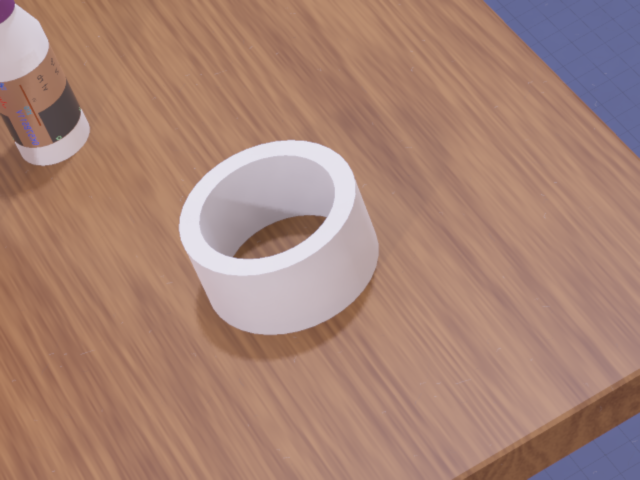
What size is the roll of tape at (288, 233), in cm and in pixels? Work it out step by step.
Actual span: about 9.6 cm
Endpoints: (198, 276), (362, 199)
Span in the image = sqrt((362 - 198)^2 + (276 - 199)^2) = 181 px
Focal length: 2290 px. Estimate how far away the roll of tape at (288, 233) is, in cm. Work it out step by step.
Depth = focal length * actual span / span in the image = 2290 * 9.6 / 181 = 121.5 cm
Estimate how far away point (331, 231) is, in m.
1.19
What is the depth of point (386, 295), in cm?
121.8
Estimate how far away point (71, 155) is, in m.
1.37
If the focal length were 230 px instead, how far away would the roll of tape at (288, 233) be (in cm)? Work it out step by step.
Depth = focal length * actual span / span in the image = 230 * 9.6 / 181 = 12.2 cm
